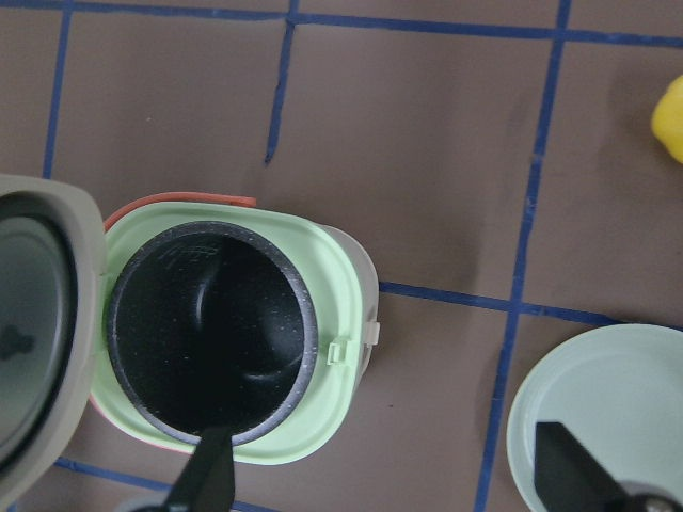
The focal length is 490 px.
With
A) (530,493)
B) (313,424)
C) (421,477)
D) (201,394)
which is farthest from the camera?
(421,477)

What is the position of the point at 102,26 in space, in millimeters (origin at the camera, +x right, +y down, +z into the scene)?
(-253, -234, 507)

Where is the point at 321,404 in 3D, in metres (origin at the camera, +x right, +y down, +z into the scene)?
(-0.016, 0.094, 0.305)

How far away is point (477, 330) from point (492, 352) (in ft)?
0.079

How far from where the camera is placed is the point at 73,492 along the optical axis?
0.526m

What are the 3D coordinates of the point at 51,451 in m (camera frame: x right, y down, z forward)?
(-0.184, 0.124, 0.304)

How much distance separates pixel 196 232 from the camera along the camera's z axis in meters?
0.308

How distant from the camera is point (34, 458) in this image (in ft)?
0.970

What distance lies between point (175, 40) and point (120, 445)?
42.1 cm

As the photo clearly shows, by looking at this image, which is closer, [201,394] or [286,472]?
[201,394]

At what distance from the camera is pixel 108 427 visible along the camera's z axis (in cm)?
51.7

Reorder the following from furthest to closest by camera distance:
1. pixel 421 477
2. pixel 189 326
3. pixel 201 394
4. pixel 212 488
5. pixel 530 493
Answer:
pixel 421 477 → pixel 530 493 → pixel 189 326 → pixel 201 394 → pixel 212 488

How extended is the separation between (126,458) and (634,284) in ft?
1.710

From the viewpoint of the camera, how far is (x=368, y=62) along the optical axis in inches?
18.06

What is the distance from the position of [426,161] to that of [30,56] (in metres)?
0.436

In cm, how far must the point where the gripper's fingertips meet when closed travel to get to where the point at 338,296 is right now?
14.0

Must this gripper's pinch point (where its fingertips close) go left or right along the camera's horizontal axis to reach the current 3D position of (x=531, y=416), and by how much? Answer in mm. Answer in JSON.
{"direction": "right", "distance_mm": 149}

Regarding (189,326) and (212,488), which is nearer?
(212,488)

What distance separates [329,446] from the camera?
47.5cm

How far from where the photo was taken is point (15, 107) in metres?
0.528

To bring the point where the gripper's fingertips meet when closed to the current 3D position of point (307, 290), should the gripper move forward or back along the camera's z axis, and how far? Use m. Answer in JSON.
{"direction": "forward", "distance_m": 0.127}

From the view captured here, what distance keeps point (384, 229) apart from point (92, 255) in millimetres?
248

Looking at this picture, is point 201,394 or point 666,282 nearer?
point 201,394

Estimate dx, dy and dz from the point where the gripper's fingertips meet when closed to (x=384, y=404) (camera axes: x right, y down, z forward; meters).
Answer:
(0.024, 0.083, 0.305)

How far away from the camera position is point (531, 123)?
0.434 metres

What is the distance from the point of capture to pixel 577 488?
11.9cm

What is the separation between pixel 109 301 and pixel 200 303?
9.7cm
